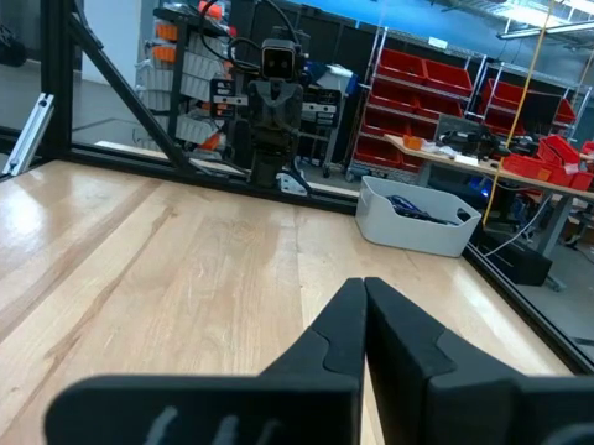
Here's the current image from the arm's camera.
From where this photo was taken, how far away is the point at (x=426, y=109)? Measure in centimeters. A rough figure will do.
around 393 cm
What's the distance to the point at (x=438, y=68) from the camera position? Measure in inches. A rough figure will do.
around 153 in
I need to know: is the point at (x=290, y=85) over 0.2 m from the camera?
yes
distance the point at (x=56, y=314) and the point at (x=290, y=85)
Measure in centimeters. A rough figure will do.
around 38 cm
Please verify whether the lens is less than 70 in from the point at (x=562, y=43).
no
